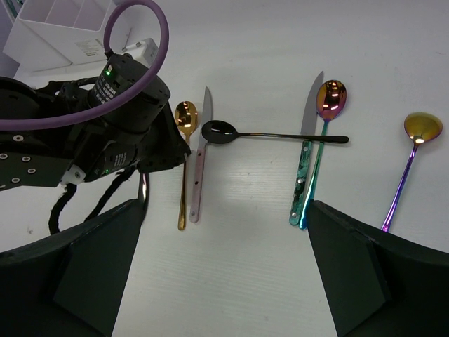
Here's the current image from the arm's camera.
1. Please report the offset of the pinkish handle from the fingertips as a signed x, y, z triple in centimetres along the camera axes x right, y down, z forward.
(-4.0, 4.9, 24.1)
